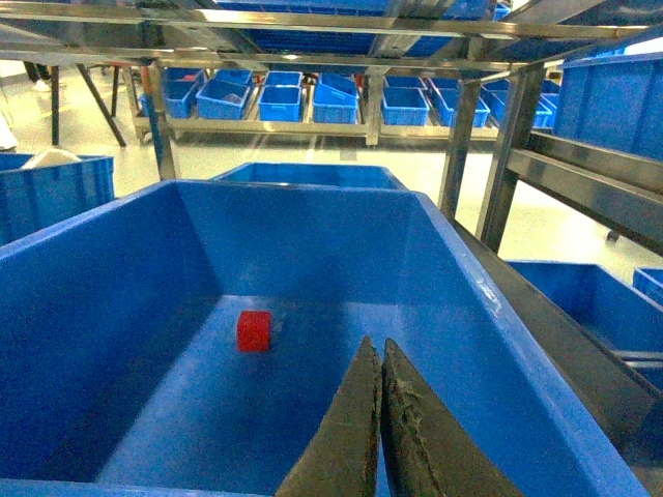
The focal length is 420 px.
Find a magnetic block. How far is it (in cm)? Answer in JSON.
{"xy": [253, 329], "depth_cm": 47.1}
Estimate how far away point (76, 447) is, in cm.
34.7
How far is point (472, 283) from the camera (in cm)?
27.6
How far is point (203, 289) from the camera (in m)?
0.602
